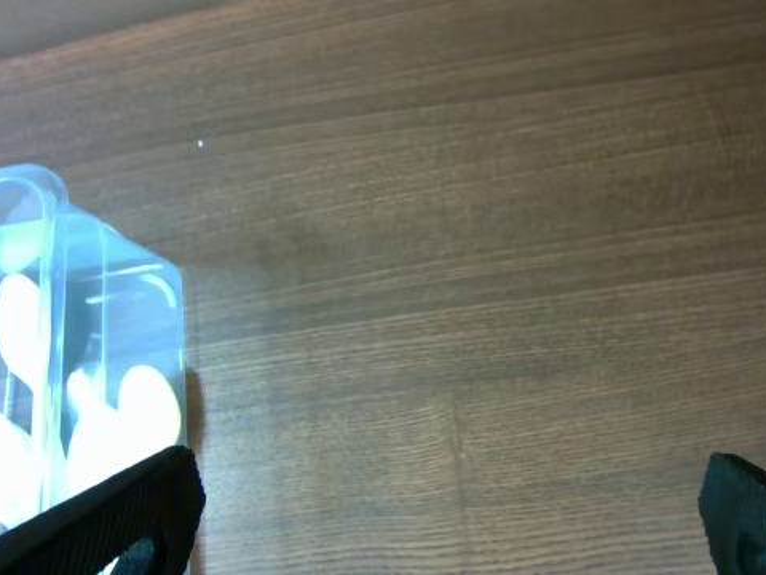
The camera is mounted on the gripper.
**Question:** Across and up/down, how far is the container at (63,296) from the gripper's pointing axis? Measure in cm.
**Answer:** Left by 22.3 cm / down by 5.6 cm.

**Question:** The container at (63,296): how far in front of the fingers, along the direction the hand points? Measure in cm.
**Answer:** 19.1 cm.

